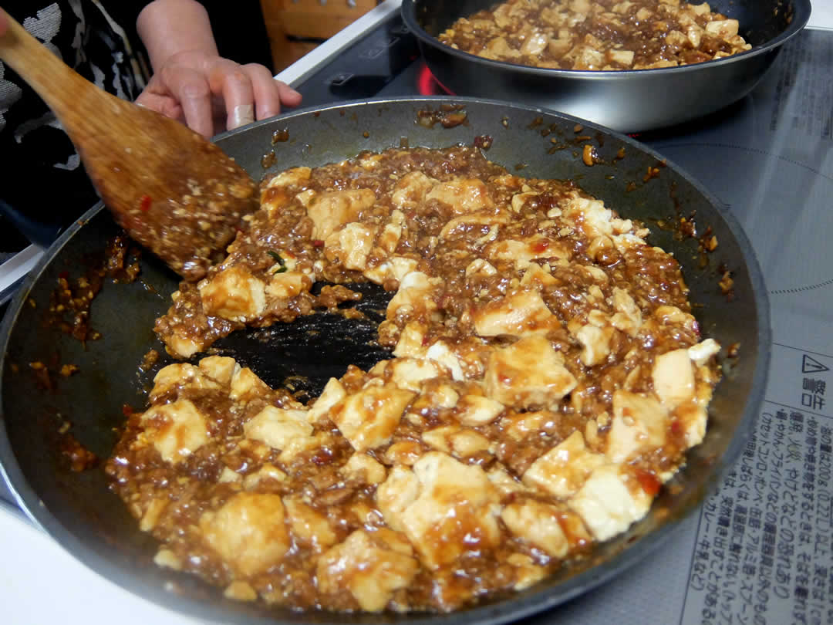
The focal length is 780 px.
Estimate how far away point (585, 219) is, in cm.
36.7
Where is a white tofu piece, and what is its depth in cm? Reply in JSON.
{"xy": [443, 508], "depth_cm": 26.3}
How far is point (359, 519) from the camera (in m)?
0.274
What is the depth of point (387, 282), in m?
0.373
